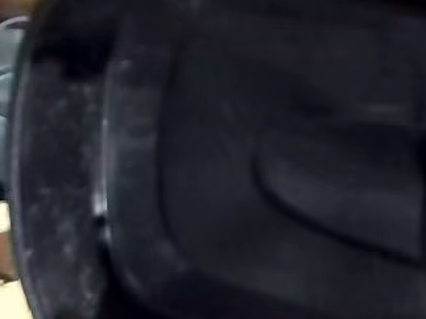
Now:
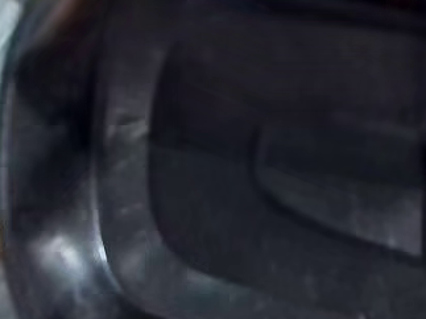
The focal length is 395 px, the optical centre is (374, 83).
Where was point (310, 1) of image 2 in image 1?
moved
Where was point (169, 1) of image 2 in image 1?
moved
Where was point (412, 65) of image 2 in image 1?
moved
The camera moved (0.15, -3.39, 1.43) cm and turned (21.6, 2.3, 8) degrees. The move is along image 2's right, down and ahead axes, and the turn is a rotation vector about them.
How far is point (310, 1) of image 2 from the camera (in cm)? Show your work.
Match in image 1: it moved, so can't triangulate
Depth ≈ 9.2 cm
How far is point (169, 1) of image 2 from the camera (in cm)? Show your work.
Match in image 1: it moved, so can't triangulate
Depth ≈ 9.7 cm
